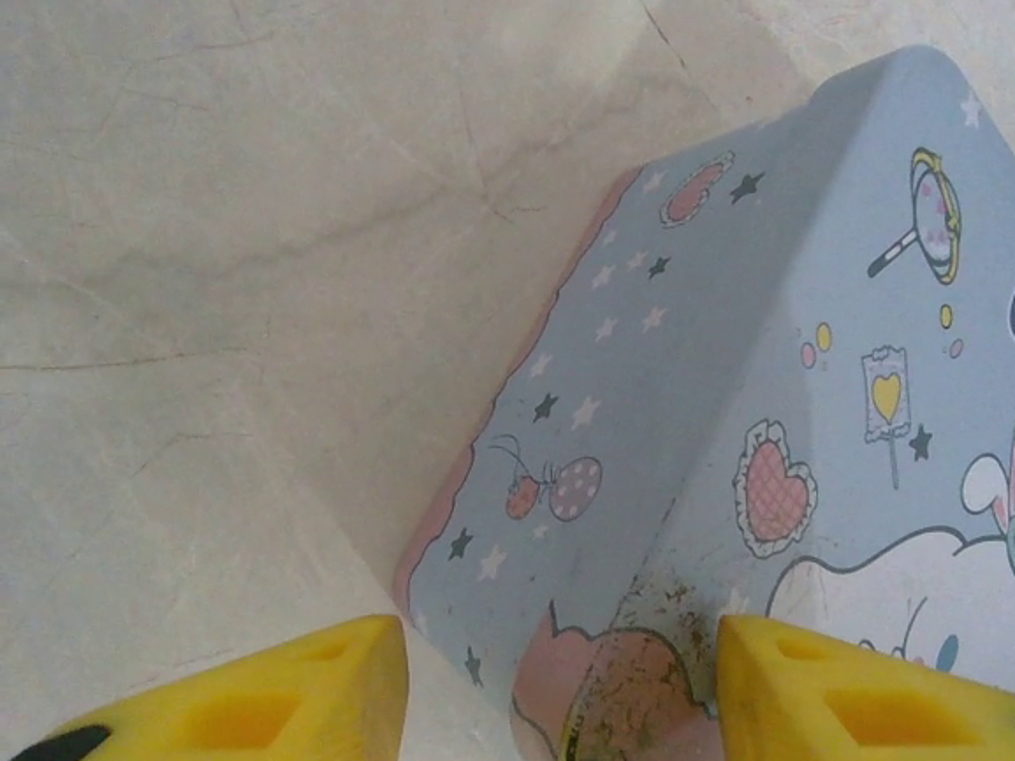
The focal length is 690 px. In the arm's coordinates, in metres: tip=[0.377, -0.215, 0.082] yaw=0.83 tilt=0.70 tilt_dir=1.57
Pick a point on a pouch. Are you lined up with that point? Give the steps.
Pouch: at (774, 357)
Going straight down, the gripper lands at: (558, 653)
Gap right in the picture ≈ 0.029 m
Gap up in the picture ≈ 0.040 m
Picture right, in the arm's axes = (cos(yaw), sin(yaw)) = (cos(0.83), sin(0.83)) = (0.675, 0.738)
Picture up, in the arm's axes = (-sin(yaw), cos(yaw)) = (-0.738, 0.675)
Move = gap right · picture right + gap up · picture up = 0.029 · (0.675, 0.738) + 0.040 · (-0.738, 0.675) = (-0.010, 0.048) m
Target = tip + move = (0.377, -0.215) + (-0.010, 0.048) = (0.367, -0.167) m
Length of the move = √((-0.010)² + 0.048²) = 0.049 m
Lined up (within 0.02 m)? 0.049 ≥ 0.02, so no
